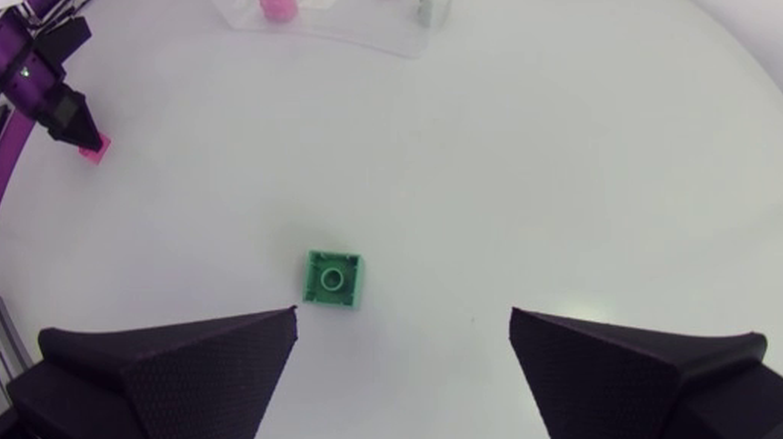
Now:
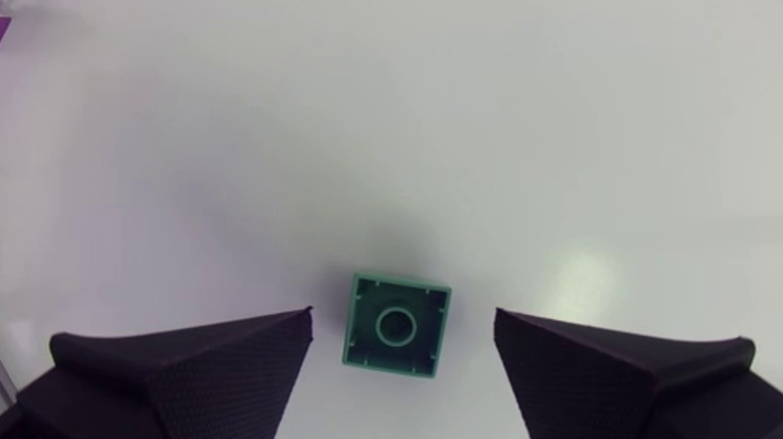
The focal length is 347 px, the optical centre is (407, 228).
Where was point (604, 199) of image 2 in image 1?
[473, 206]
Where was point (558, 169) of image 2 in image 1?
[438, 192]
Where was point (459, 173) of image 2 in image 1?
[375, 201]
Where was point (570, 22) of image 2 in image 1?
[452, 98]
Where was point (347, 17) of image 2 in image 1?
[312, 117]
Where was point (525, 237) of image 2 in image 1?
[417, 234]
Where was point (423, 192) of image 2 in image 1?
[354, 213]
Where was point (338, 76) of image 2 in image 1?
[307, 153]
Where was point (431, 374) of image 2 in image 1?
[353, 304]
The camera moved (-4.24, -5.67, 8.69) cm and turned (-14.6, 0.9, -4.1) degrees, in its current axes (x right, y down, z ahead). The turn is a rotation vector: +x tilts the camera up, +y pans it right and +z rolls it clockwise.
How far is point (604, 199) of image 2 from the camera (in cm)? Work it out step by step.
In image 1: (473, 206)
Lens distortion: too large to triangulate
Depth ≈ 13.5 cm
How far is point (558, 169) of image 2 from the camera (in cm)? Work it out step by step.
In image 1: (438, 192)
Lens distortion: too large to triangulate
Depth ≈ 13.5 cm
